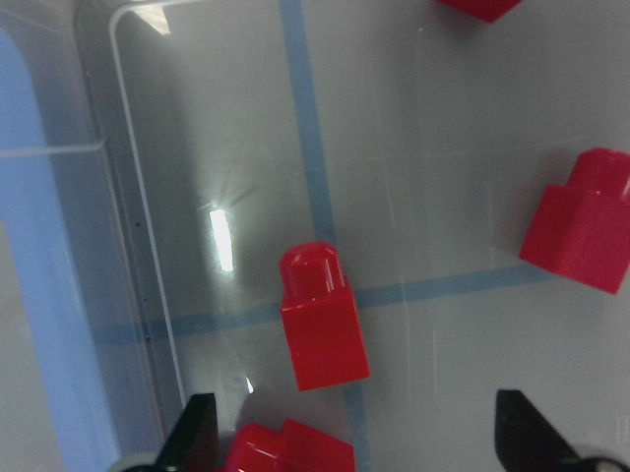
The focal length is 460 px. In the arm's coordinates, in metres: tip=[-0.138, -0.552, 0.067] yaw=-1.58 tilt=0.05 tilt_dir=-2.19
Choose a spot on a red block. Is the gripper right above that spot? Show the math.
Red block: pixel (320, 315)
Spot straight below the gripper: (345, 367)
Error right in the picture ≈ -0.009 m
Error up in the picture ≈ 0.023 m
Picture right, in the arm's axes = (cos(yaw), sin(yaw)) = (cos(-1.58), sin(-1.58)) = (-0.009, -1.000)
Picture up, in the arm's axes = (-sin(yaw), cos(yaw)) = (1.000, -0.009)
Move = error right · picture right + error up · picture up = -0.009 · (-0.009, -1.000) + 0.023 · (1.000, -0.009) = (0.023, 0.009) m
New position = tip + move = (-0.138, -0.552) + (0.023, 0.009) = (-0.115, -0.543) m
Length of the move = √(0.023² + 0.009²) = 0.025 m
Lined up (within 0.02 m)? 0.025 ≥ 0.02, so no
